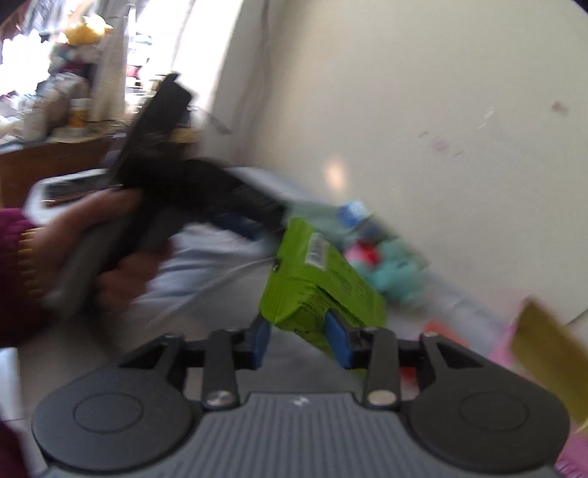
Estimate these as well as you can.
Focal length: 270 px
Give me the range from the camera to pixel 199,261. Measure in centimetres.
From the viewpoint of this photo, pixel 199,261 is 27.6 cm away.
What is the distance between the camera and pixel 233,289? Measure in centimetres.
Looking through the camera, pixel 233,289 is about 26.0 cm away.
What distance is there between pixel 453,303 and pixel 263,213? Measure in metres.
From pixel 453,303 to pixel 263,213 it is 0.349 m.
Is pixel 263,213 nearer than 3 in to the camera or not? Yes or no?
No.
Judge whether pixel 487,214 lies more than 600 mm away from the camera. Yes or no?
No.
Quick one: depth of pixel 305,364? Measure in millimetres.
Seen from the camera, pixel 305,364 lies at a depth of 208 mm.
